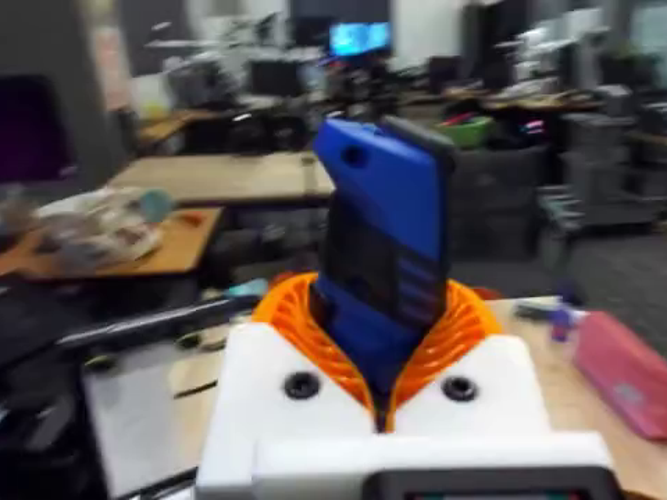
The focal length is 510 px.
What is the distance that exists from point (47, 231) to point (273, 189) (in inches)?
35.15

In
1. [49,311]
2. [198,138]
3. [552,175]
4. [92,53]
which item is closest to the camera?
[49,311]

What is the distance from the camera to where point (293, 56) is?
5093mm

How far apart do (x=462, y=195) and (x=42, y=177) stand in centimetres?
156.4

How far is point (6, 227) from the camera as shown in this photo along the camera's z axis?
64.34 inches

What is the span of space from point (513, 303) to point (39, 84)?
4.809ft

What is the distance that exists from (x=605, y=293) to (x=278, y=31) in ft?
12.354

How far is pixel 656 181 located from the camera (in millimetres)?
3900

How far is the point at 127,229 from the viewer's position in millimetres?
1411

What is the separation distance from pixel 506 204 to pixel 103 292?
1638 mm

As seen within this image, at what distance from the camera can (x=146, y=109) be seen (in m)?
3.967

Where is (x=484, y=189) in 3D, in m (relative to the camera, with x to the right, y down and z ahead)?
(0.664, -0.267, 2.193)

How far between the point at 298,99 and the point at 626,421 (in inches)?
165.95

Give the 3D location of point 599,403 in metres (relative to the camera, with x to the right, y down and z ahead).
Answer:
(0.400, 0.231, 0.741)

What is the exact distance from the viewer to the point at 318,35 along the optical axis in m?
5.187

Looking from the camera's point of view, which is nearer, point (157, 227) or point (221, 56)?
point (157, 227)

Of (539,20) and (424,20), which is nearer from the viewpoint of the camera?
(539,20)

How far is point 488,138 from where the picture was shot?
2344 mm

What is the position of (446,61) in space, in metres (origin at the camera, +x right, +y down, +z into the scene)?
(1.251, -2.081, 5.506)

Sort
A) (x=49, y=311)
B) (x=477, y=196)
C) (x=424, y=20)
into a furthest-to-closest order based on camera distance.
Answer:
1. (x=424, y=20)
2. (x=477, y=196)
3. (x=49, y=311)

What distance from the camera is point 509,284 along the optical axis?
2.035 metres

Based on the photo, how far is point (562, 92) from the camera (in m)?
4.579
